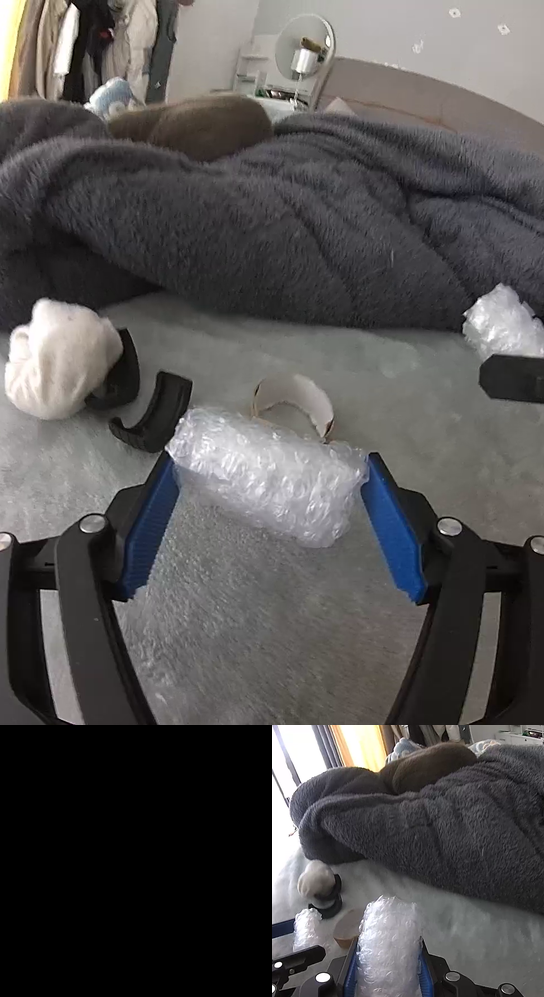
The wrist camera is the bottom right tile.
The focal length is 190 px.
The range from the camera to point <448, 974> is 71mm.
The estimated depth of the white sock ball at <315, 879> from the camera is 253mm.
From where the picture was taken, the bed at <495, 956> is about 161mm away.
